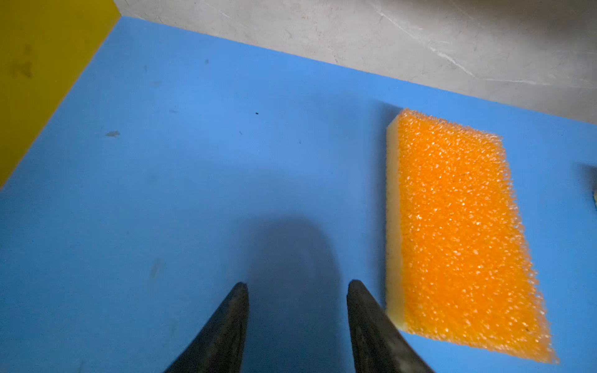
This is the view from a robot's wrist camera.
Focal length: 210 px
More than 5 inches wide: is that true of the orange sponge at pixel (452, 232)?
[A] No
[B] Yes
A
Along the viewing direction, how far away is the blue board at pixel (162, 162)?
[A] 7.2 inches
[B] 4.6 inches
B
